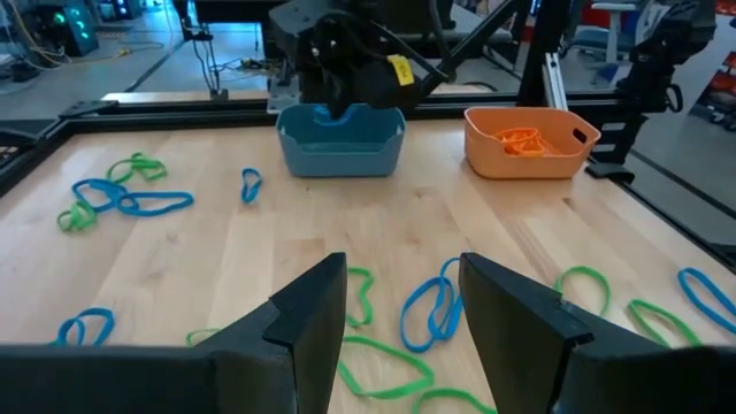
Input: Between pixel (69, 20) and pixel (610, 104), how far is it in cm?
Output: Around 490.0 centimeters.
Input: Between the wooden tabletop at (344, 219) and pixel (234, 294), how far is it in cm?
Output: Around 13.6 centimeters.
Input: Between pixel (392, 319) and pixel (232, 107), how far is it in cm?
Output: Around 47.1 centimeters.
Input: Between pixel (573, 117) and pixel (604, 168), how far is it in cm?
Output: Around 7.9 centimeters.
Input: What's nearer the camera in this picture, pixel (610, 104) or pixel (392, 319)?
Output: pixel (392, 319)
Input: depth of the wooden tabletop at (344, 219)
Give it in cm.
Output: Close to 39.3 centimeters.
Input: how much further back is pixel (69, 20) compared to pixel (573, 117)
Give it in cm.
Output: 319.8 centimeters more distance.
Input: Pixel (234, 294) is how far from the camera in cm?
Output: It's 30.5 centimeters away.
